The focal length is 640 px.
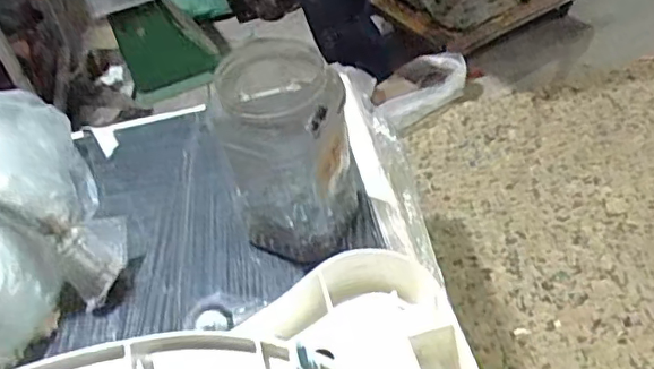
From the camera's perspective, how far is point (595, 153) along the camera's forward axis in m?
1.607

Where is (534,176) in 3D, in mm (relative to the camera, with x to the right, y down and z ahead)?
(514, -21, 1576)

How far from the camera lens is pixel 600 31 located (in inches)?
79.36

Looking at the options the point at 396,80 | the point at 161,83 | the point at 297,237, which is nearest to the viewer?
the point at 297,237

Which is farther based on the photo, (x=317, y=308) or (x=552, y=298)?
(x=552, y=298)

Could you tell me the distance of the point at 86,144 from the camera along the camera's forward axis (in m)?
1.159

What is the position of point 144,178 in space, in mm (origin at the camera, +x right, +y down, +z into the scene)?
(-314, -11, 1094)

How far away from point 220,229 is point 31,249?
267 mm

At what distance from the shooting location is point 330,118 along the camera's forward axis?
0.786 metres

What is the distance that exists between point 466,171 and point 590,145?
32.4 cm

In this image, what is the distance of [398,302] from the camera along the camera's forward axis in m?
0.747

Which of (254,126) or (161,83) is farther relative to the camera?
(161,83)

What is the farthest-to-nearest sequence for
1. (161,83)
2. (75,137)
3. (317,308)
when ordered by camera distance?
1. (161,83)
2. (75,137)
3. (317,308)

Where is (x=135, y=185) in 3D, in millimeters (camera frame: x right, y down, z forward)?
(-327, 1, 1085)

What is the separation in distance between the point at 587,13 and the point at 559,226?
92.4 cm

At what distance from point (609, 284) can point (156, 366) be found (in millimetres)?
1120

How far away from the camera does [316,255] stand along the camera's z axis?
34.99 inches

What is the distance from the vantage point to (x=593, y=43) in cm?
199.2

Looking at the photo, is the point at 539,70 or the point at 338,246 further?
the point at 539,70

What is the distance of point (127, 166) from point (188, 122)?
0.446 ft

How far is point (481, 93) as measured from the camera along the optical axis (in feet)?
6.018

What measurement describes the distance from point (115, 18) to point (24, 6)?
440 millimetres

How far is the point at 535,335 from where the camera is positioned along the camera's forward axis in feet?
4.183
